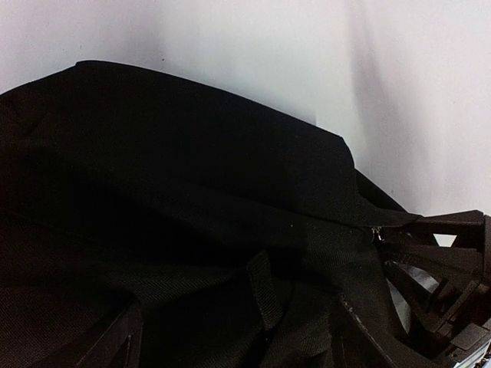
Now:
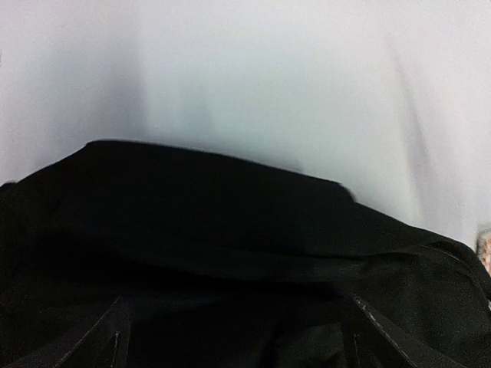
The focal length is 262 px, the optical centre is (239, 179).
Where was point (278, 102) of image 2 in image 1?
[297, 53]
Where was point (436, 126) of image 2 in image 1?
[458, 116]
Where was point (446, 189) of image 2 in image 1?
[457, 183]
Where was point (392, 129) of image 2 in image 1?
[413, 107]
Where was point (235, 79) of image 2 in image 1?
[254, 22]
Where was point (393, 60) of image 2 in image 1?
[424, 37]
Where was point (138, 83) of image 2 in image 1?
[149, 13]
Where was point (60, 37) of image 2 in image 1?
out of view
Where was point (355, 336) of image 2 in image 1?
on the gripper
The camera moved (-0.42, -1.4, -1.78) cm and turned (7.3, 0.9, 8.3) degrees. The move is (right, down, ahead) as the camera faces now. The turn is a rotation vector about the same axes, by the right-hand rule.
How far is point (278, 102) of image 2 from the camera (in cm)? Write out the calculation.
In image 1: (297, 53)
Lens distortion: too large to triangulate
Estimated depth ≈ 21.5 cm
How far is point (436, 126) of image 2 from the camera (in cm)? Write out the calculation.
In image 1: (458, 116)
Lens distortion: too large to triangulate
Estimated depth ≈ 24.7 cm
